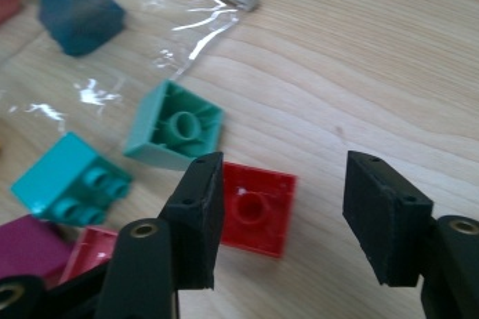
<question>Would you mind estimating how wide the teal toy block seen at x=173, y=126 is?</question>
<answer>3.9 centimeters</answer>
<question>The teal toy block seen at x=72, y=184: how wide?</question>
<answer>3.5 centimeters</answer>
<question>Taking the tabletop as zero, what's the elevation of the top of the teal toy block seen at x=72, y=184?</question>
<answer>3.2 centimeters</answer>
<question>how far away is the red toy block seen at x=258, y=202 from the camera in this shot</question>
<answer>12.8 centimeters</answer>
